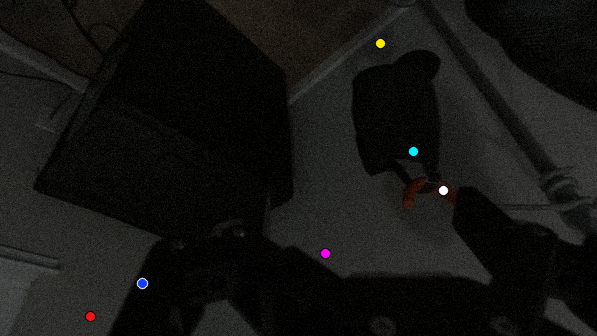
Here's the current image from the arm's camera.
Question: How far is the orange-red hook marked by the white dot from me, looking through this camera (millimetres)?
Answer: 464

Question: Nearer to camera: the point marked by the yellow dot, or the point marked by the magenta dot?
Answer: point marked by the magenta dot

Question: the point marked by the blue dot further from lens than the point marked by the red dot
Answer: nope

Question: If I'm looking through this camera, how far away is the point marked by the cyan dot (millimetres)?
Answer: 462

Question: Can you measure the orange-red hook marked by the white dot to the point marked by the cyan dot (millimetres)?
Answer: 66

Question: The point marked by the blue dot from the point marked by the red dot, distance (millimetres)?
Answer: 1288

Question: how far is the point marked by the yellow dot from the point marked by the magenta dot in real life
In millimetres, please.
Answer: 821

